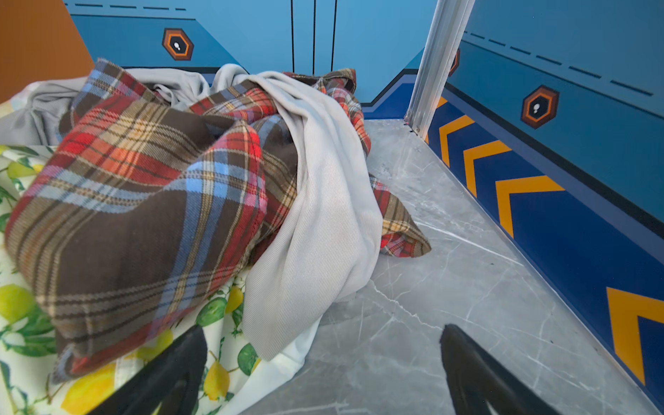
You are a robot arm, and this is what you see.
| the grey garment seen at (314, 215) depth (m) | 0.178 |
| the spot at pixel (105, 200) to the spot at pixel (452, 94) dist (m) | 0.509 |
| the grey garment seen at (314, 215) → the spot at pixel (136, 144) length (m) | 0.121 |
